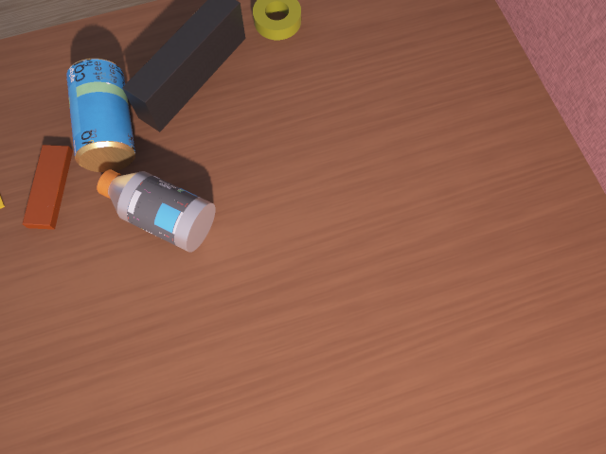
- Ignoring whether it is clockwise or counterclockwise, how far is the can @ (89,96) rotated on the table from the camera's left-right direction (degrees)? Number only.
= 77
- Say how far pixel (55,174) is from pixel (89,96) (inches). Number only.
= 4
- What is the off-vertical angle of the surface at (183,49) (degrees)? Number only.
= 90
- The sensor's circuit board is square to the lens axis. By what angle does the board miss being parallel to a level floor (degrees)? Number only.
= 20
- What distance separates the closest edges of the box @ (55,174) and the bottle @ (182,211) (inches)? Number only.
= 2
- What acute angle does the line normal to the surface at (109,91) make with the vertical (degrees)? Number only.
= 39
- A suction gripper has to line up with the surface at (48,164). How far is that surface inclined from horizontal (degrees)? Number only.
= 0
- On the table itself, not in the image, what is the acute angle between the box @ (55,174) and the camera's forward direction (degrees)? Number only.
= 4
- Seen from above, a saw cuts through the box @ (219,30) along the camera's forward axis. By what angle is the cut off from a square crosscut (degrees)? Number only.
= 55
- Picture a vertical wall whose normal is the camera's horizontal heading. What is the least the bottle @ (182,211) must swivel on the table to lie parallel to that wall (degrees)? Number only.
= 26
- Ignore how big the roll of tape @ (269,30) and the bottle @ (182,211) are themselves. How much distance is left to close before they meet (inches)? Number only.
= 10
